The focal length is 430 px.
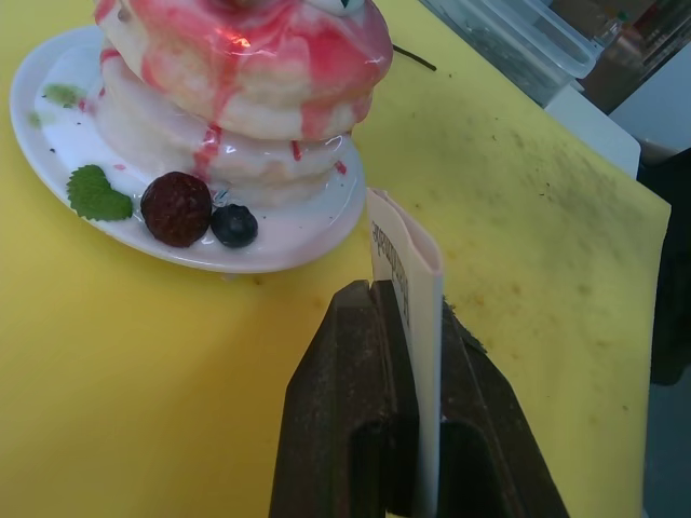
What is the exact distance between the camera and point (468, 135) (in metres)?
0.286

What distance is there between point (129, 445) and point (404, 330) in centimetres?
7.3

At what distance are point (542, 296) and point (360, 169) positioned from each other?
0.116m

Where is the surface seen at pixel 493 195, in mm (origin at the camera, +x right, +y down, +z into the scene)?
(89, -37, 254)

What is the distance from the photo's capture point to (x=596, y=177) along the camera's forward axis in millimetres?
359

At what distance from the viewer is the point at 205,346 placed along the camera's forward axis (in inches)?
4.72

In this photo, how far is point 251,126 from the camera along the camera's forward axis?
113 mm

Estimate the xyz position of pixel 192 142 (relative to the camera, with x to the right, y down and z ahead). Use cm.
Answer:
(-4.2, -3.1, 11.5)

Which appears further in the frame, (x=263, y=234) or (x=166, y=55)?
(x=263, y=234)

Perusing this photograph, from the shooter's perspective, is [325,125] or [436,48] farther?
[436,48]

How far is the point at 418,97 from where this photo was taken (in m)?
0.284

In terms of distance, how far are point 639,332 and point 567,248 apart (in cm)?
6.1

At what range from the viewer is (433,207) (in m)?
0.215

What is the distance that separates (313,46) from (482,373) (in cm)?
8.7

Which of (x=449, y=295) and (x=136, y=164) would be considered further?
(x=449, y=295)

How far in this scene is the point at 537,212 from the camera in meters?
0.270

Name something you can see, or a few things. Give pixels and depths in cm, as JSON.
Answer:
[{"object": "white matchbox", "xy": [409, 276], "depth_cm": 6.7}]

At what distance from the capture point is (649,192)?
15.83 inches
